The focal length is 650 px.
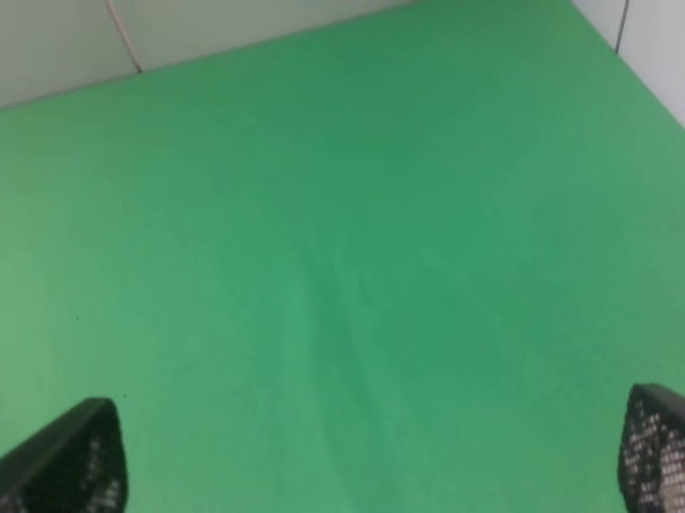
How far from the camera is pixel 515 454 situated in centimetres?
35.1

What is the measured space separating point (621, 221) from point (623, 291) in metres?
0.058

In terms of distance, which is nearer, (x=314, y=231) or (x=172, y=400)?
(x=172, y=400)

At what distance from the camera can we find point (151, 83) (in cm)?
62.0

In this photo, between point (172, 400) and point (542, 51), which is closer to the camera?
point (172, 400)

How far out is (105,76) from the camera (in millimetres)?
627

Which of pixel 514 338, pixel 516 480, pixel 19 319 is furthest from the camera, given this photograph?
pixel 19 319

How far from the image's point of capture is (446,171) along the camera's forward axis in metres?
0.495

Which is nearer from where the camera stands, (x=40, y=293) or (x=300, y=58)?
(x=40, y=293)

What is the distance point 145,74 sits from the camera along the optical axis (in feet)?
2.070

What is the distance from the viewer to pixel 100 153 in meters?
0.564

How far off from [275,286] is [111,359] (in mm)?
115

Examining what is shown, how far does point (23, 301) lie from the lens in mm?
467

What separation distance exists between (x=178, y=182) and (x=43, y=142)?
0.150 metres

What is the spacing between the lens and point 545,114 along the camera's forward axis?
519 mm

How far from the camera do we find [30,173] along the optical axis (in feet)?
1.834

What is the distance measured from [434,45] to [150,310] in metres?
0.349

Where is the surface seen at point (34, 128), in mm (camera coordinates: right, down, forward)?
(-282, -117, 599)

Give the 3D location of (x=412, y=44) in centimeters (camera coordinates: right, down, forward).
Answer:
(6.2, -19.7, 60.4)

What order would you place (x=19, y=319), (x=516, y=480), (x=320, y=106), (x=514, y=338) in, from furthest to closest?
(x=320, y=106) → (x=19, y=319) → (x=514, y=338) → (x=516, y=480)

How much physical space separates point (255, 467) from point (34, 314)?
0.674ft

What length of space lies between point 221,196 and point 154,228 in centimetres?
5.6

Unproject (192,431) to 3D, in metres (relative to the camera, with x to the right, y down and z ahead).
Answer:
(-0.090, 0.102, 0.386)
